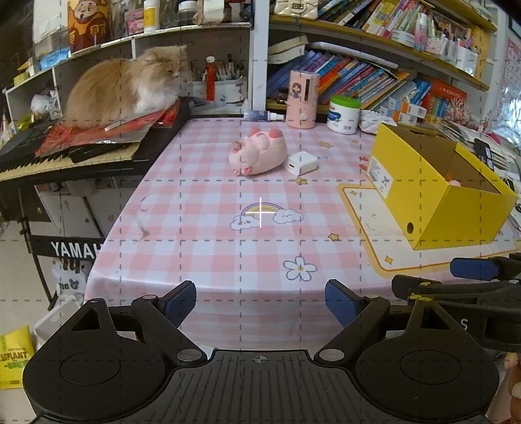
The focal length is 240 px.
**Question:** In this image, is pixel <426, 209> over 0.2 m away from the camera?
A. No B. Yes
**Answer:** B. Yes

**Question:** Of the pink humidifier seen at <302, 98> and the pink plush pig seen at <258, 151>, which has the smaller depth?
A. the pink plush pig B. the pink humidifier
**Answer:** A. the pink plush pig

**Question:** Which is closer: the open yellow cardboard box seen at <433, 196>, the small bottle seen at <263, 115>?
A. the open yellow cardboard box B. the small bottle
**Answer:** A. the open yellow cardboard box

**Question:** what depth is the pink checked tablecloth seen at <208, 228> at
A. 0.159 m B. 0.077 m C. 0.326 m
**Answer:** C. 0.326 m

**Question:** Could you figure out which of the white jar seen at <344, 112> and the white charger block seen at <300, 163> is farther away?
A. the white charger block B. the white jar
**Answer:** B. the white jar

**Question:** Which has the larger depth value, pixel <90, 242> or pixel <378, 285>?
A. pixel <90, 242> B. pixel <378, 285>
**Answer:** A. pixel <90, 242>

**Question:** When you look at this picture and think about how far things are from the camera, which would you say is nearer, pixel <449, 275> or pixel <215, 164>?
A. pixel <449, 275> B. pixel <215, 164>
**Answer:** A. pixel <449, 275>

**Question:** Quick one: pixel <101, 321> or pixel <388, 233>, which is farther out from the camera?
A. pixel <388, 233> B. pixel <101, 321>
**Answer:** A. pixel <388, 233>

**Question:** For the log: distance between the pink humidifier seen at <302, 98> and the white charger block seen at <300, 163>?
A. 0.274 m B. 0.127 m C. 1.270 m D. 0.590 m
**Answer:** A. 0.274 m

